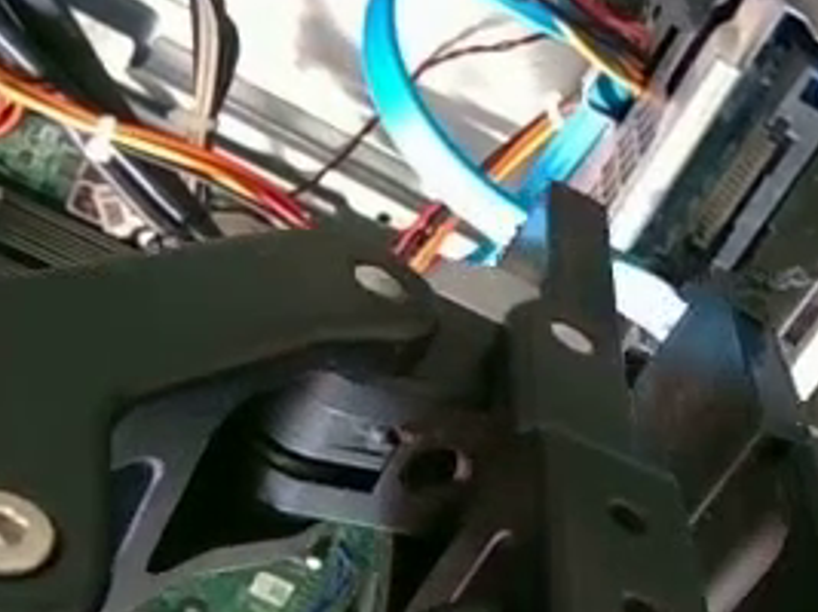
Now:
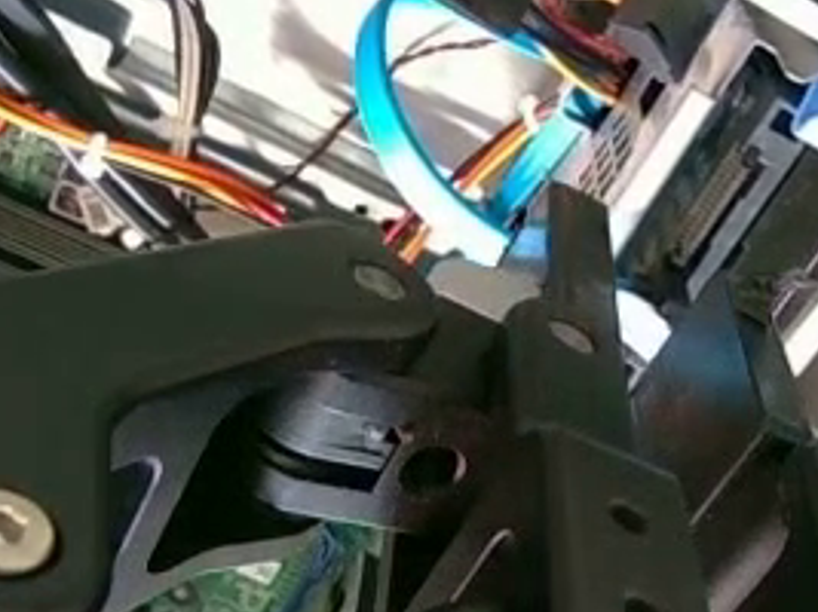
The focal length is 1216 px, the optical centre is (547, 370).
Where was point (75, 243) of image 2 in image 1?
[88, 243]
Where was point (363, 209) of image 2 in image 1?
[385, 218]
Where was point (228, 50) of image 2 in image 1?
[248, 45]
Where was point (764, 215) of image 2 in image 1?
[791, 194]
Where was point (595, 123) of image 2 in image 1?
[620, 114]
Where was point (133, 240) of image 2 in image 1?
[146, 238]
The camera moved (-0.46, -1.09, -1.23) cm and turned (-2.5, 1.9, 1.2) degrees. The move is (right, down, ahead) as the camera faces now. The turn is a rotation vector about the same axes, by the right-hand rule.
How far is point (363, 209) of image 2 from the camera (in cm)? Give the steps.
Same point in image 1: (385, 218)
Lens distortion: small
Corrected for the turn = (385, 218) rotated by (2.5, -1.9, -1.2) degrees = (339, 167)
Shift in y = 167 - 209 = -42 px
Pixels from centre = 167 - 370 = -203 px
Depth = (focal length · move down - pixels from centre · move ahead) / shift = (1216 · (-1.09) - (-203) · (-1.23)) / (-42) = (-1325.44 - 249.69) / (-42) = -1575.13 / (-42) = 37.5 cm
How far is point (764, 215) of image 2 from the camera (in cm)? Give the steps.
Same point in image 1: (791, 194)
Lens distortion: small
Corrected for the turn = (791, 194) rotated by (2.5, -1.9, -1.2) degrees = (747, 136)
Shift in y = 136 - 215 = -79 px
Pixels from centre = 136 - 370 = -234 px
Depth = (focal length · move down - pixels from centre · move ahead) / shift = (1216 · (-1.09) - (-234) · (-1.23)) / (-79) = (-1325.44 - 287.82) / (-79) = -1613.26 / (-79) = 20.4 cm
